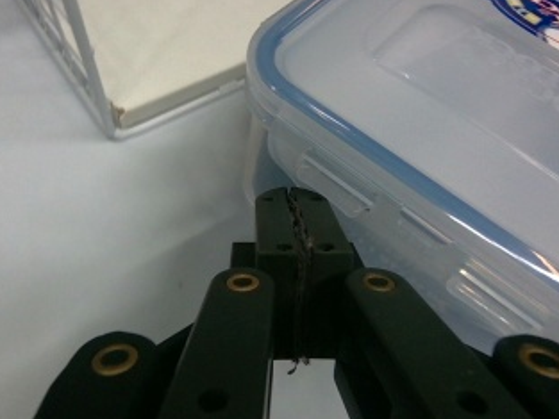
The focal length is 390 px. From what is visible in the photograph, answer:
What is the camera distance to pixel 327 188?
100mm

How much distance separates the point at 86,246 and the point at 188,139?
59 millimetres

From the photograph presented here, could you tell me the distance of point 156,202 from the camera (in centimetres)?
14.5

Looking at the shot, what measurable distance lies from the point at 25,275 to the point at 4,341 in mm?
21

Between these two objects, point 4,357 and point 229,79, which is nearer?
point 4,357

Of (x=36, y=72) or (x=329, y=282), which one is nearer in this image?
(x=329, y=282)

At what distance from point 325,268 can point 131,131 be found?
11.2 cm

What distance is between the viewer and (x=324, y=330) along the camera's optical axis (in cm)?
8.3

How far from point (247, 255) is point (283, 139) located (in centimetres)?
3.1

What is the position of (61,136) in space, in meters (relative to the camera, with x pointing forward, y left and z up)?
(0.151, 0.089, 0.030)

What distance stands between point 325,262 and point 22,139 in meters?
0.137

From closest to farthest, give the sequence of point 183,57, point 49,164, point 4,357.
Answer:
point 4,357 → point 49,164 → point 183,57

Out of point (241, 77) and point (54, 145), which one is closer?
point (54, 145)

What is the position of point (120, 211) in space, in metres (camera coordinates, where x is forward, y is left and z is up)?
(0.141, 0.060, -0.001)

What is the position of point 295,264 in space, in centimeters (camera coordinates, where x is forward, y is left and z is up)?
(8.0, -0.3, -1.1)

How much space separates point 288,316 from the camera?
82 millimetres

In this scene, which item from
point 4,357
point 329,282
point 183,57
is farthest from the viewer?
point 183,57

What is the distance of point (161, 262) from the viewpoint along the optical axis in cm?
13.5

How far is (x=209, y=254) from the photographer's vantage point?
14.0 centimetres

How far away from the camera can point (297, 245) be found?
0.083 metres

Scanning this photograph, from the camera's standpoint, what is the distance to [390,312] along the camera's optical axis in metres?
0.067

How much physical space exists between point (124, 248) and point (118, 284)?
0.013 m

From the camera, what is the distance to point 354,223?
10.0 centimetres
